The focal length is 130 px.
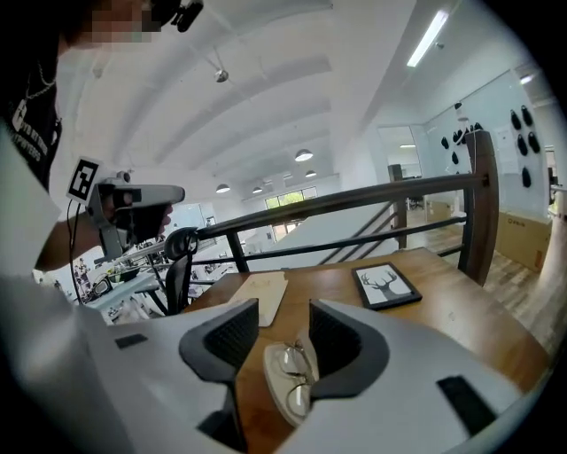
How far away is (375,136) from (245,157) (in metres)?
4.377

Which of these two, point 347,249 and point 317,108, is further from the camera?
point 317,108

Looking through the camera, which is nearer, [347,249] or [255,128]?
[347,249]

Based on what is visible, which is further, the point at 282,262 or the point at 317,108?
the point at 317,108

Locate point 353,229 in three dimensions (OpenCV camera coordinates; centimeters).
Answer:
(102.4, -2.8, 187.0)

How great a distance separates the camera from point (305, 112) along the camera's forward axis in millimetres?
2951

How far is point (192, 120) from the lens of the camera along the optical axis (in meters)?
2.251

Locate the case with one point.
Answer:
(276, 395)

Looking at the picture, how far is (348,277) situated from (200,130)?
433.7 cm

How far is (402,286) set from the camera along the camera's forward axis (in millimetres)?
284

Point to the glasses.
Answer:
(293, 375)

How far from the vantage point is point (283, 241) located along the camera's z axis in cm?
221.3

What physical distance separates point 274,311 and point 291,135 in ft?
16.435

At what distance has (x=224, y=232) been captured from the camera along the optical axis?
2.361 ft

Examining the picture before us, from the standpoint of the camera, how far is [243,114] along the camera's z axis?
2643mm

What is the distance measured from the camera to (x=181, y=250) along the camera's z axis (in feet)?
1.864

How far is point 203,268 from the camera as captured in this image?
16.310 feet

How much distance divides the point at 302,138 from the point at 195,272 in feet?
20.689

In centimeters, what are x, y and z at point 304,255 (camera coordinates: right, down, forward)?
(30.8, 37.9, 201.9)
